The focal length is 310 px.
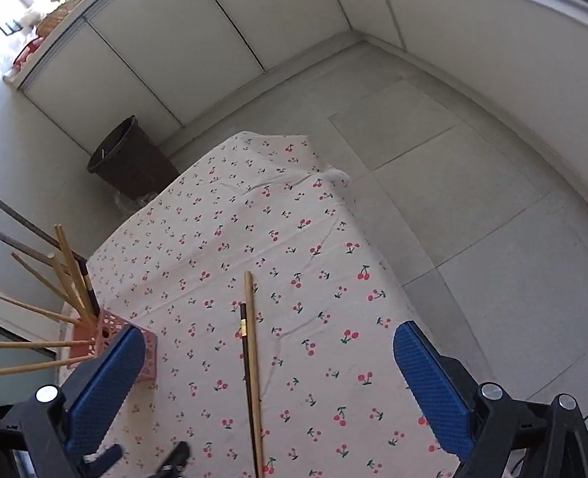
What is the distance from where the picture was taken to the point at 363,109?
875mm

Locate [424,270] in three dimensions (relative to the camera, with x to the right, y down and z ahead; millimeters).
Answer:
(248, 58, 554)

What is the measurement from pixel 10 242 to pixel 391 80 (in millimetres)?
1198

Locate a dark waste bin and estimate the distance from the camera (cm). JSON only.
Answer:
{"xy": [129, 160], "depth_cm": 93.5}

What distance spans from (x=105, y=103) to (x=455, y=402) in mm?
1337

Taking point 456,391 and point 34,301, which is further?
point 34,301

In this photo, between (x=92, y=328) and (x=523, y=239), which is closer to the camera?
(x=92, y=328)

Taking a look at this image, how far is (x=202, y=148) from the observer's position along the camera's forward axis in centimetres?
118.5

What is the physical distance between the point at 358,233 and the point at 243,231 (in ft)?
0.52

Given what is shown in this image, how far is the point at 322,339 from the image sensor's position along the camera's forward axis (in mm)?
295

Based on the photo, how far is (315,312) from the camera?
1.032ft

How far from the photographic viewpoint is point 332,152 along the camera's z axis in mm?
834

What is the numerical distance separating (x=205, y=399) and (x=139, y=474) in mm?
159

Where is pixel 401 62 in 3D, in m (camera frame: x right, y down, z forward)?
(0.390, -0.618, 0.928)

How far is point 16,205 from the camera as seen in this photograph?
2.153 ft

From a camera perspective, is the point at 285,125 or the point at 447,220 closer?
the point at 447,220

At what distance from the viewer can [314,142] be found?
2.924 feet

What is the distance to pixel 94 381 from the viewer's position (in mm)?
70
